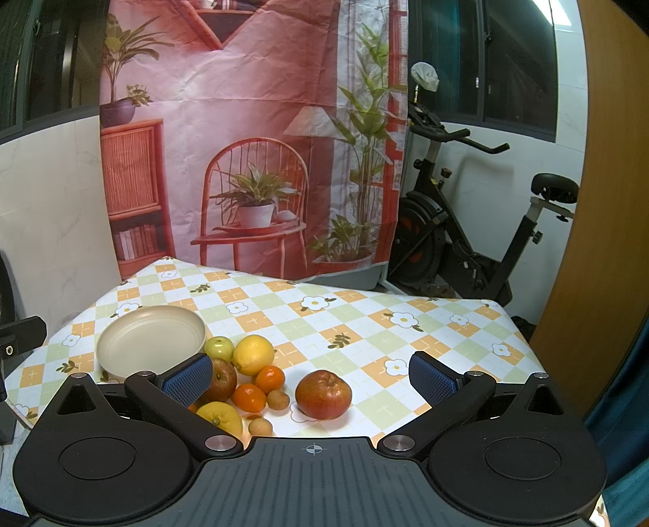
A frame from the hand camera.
From the camera's viewpoint, the farther of the point at x=446, y=347 and the point at x=160, y=139 is the point at x=160, y=139.
Measured from the camera, the point at x=321, y=220 is 125 cm away.
Of the point at x=370, y=236 and the point at x=204, y=238, the more distant from the viewpoint is the point at x=370, y=236.
A string stretched from the point at x=370, y=236 to the point at x=204, y=238 would measure 77 cm.
The point at x=384, y=160 sits 126 cm from the camera.
